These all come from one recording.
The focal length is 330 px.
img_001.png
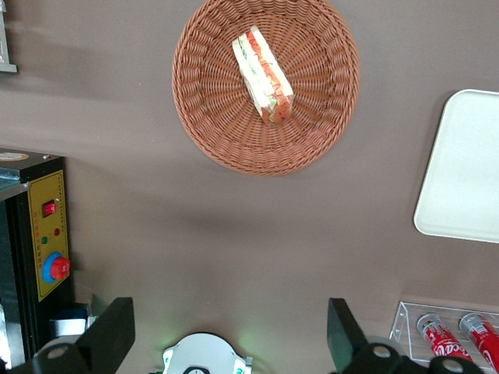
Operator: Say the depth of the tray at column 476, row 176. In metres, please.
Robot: about 0.582 metres
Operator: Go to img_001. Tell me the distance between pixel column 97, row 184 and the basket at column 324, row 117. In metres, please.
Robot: about 0.447 metres
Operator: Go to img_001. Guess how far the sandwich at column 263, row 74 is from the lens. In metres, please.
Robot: about 0.465 metres
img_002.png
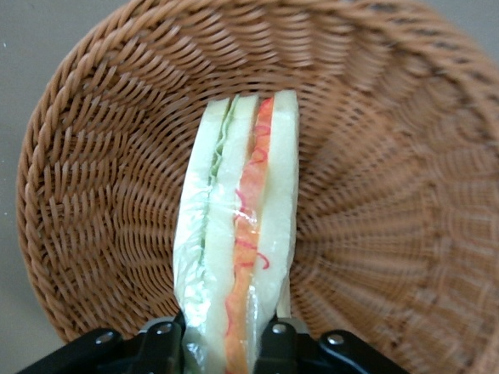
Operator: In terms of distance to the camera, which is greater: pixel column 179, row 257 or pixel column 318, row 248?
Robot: pixel column 318, row 248
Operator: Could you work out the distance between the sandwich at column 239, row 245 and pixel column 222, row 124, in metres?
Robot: about 0.061 metres
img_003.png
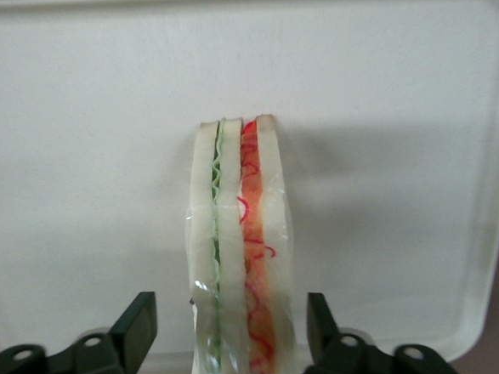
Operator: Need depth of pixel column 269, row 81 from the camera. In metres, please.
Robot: about 0.200 metres
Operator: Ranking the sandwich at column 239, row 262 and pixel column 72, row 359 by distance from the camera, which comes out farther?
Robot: the sandwich at column 239, row 262
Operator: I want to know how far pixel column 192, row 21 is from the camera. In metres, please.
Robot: about 0.190 metres
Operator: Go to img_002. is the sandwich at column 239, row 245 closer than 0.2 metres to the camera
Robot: yes
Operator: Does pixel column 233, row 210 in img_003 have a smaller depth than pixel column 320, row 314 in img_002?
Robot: yes
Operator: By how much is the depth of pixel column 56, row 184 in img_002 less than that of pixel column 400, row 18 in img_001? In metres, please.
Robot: 0.323 metres
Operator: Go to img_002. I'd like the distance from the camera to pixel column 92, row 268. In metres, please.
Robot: about 0.230 metres
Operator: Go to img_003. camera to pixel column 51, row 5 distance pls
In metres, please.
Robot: about 0.188 metres
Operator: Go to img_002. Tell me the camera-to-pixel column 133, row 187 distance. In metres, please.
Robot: about 0.228 metres
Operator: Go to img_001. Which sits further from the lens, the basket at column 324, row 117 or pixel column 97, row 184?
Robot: pixel column 97, row 184
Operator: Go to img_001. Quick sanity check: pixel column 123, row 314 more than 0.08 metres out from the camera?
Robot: yes
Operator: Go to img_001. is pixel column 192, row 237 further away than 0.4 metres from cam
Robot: yes
